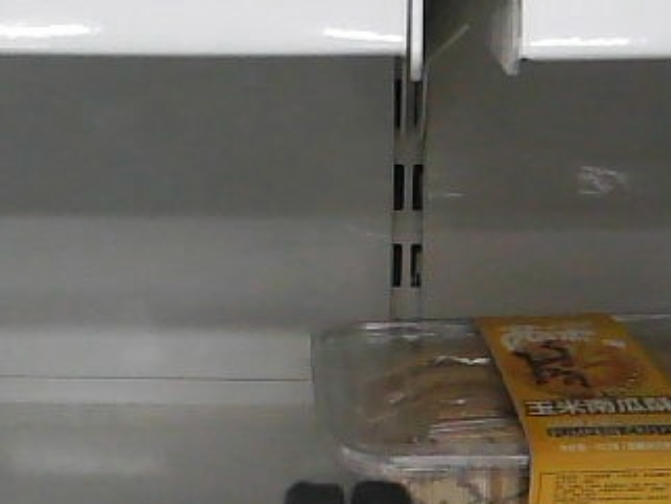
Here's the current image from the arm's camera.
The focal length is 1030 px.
Q: Depth reading at the surface at 269,5?
A: Its depth is about 9.1 inches.
Q: From the viewpoint of this shot, is the surface at 148,413 under 50 inches away?
A: Yes.
Q: By how much does the camera's distance to the surface at 509,261 exceed its distance to the surface at 613,26?
A: About 16.0 inches.
Q: Depth of the surface at 557,200 from the viewer?
A: Roughly 23.5 inches from the viewpoint.
